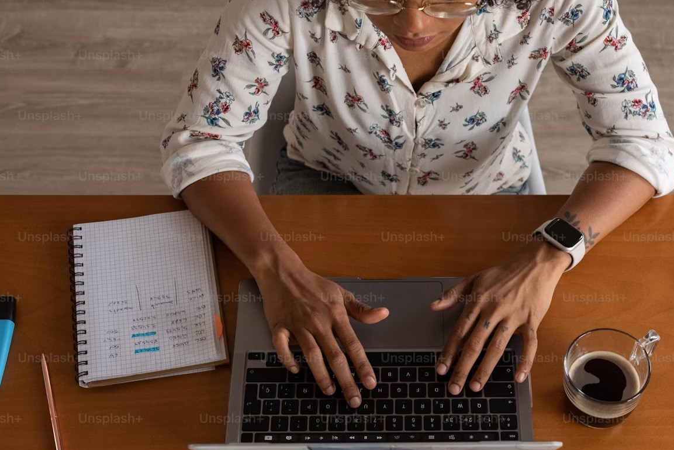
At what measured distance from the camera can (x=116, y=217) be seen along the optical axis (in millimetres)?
1333

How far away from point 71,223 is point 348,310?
46 centimetres

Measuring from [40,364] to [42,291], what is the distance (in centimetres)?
12

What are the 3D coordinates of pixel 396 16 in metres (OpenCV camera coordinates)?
(0.08, -0.27, 1.12)

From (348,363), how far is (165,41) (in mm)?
1796

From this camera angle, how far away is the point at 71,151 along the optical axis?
8.23 feet

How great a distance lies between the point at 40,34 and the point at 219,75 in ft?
5.27

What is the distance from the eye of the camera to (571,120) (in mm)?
2458

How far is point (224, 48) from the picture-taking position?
4.33ft

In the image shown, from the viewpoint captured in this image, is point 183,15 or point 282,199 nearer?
point 282,199

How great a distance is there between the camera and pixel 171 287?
4.11 feet

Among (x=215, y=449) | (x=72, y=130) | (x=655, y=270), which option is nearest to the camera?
(x=215, y=449)

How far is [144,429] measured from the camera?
1.14 meters

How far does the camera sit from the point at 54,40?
271cm

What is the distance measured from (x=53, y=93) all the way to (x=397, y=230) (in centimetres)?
166

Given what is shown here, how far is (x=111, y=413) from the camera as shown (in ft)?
3.80

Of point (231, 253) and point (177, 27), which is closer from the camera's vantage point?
point (231, 253)

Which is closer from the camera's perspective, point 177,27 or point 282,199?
point 282,199

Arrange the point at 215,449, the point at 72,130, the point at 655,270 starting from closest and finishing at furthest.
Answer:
the point at 215,449
the point at 655,270
the point at 72,130

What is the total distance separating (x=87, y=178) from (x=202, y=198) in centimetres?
126

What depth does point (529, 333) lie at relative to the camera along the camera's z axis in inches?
44.0

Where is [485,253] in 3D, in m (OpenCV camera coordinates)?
(0.22, 0.04, 1.25)

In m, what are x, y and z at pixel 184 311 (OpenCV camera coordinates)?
(-0.21, 0.12, 1.22)
